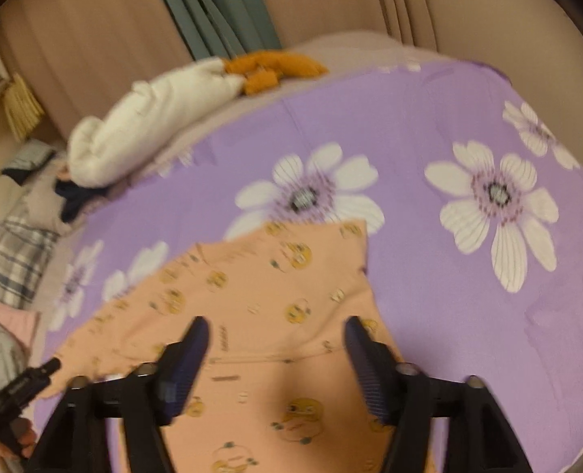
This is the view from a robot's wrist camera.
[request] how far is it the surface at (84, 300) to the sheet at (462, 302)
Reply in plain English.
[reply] The surface at (84, 300) and the sheet at (462, 302) are 0.633 m apart.
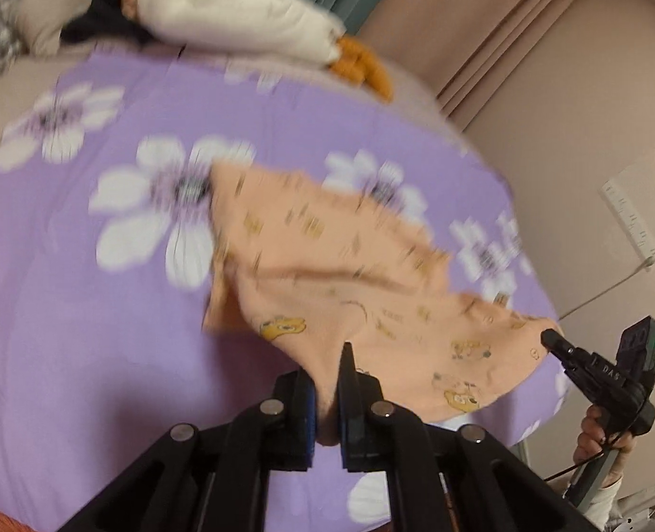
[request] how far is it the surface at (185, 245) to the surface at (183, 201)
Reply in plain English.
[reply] The surface at (185, 245) and the surface at (183, 201) are 0.064 m apart.
